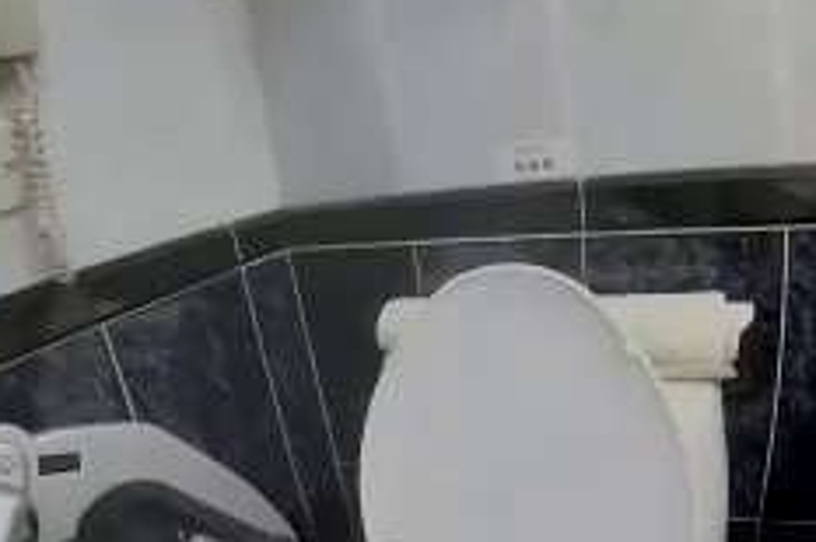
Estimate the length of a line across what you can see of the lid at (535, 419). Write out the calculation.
Actual size ≈ 29.4 cm
Edges: (376, 389), (679, 447)
Size in the image = √((679 − 376)² + (447 − 389)²) = 309 px
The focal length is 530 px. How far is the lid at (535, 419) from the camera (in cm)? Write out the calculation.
Depth = focal length × actual size ÷ size in the image = 530 × 29.4 ÷ 309 = 50.4 cm
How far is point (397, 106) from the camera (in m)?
0.668
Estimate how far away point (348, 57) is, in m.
0.677
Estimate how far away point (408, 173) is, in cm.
69.1
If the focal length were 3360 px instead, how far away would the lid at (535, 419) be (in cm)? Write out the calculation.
Depth = focal length × actual size ÷ size in the image = 3360 × 29.4 ÷ 309 = 319.7 cm
